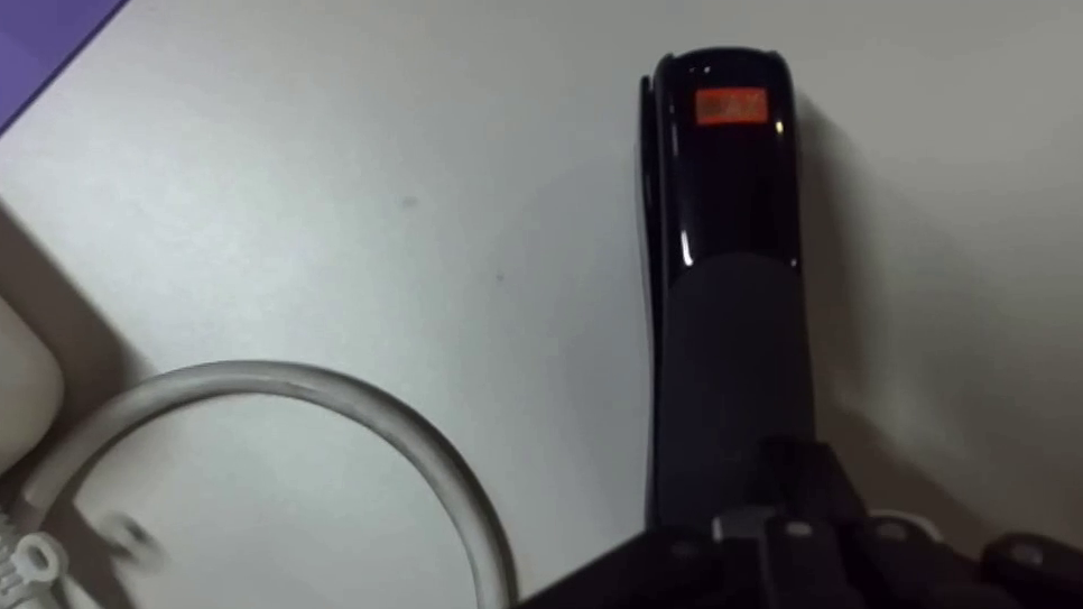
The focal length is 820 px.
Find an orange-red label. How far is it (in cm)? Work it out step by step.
Position in the image: (734, 104)
Endpoints: (695, 106), (767, 106)
Size in the image = 767 − 695 = 72 px
Actual size ≈ 1.6 cm
Depth = focal length × actual size / size in the image = 820 × 1.6 / 72 = 18.2 cm
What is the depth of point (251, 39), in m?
0.210
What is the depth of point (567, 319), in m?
0.218
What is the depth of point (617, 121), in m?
0.215
